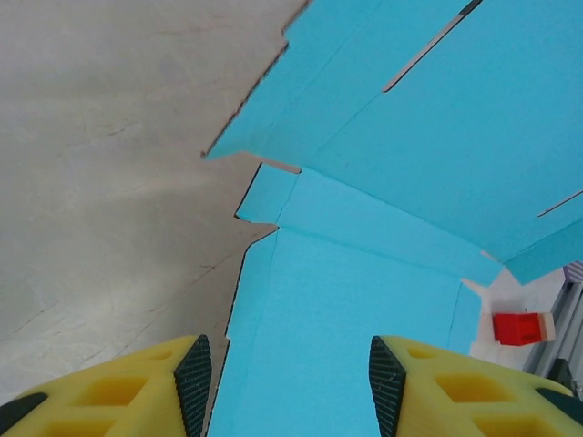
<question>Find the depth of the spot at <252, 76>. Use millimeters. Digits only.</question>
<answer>226</answer>
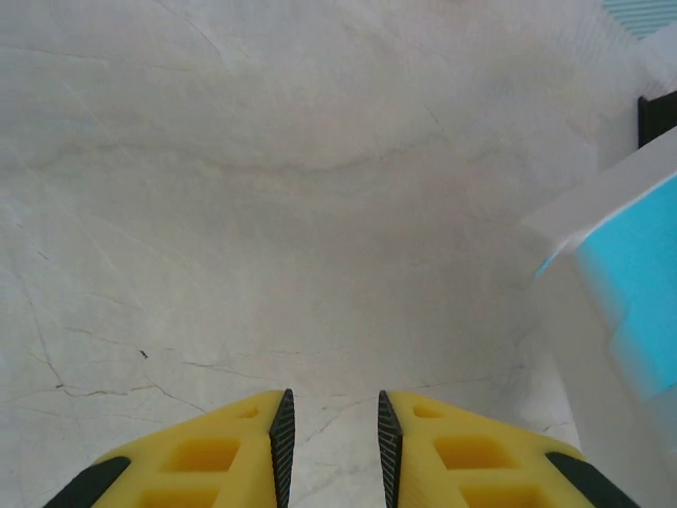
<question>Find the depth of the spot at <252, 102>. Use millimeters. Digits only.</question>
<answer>241</answer>
